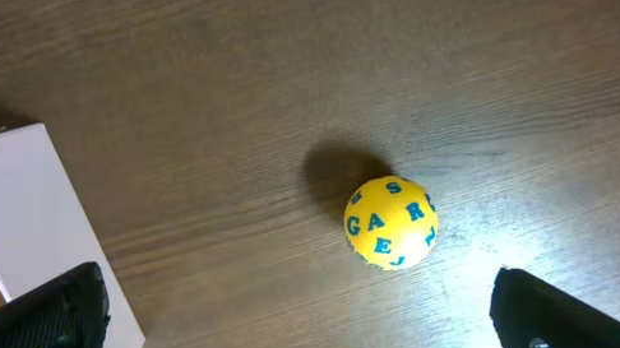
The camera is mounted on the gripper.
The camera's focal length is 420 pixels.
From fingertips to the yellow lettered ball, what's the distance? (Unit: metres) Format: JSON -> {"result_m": 0.181}
